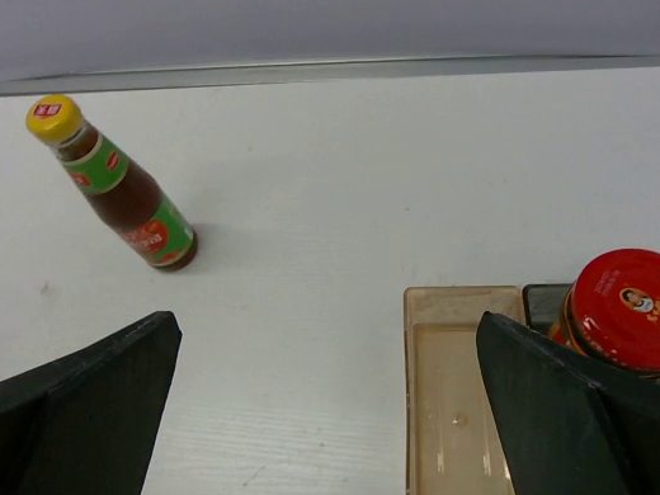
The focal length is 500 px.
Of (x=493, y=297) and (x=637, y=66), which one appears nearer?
(x=493, y=297)

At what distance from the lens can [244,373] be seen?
1.338 ft

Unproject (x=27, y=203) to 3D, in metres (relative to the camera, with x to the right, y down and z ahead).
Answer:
(-0.326, -0.047, 0.531)

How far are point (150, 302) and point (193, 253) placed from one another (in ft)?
0.194

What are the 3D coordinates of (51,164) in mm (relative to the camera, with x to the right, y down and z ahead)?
(-312, -93, 554)

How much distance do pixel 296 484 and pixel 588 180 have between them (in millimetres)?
354

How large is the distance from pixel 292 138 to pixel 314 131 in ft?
0.077

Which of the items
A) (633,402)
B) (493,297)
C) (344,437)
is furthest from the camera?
(344,437)

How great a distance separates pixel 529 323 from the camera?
0.331 m

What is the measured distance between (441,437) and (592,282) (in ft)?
0.539

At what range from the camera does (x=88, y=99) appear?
0.595 m

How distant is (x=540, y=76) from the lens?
50.7 cm

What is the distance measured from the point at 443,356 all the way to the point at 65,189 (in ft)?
1.398

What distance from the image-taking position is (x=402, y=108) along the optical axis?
20.22 inches

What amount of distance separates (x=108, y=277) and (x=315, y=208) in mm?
207

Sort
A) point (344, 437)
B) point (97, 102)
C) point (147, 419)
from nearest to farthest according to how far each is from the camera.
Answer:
point (147, 419) < point (344, 437) < point (97, 102)

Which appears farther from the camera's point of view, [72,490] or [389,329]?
[389,329]

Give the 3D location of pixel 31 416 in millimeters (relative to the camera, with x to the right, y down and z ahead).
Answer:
(-47, 27, 77)

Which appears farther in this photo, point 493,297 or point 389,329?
point 389,329

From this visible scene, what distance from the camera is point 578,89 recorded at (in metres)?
0.492

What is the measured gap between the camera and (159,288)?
18.03 inches

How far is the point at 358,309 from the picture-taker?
1.378 feet

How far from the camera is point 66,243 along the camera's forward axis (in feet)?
1.637
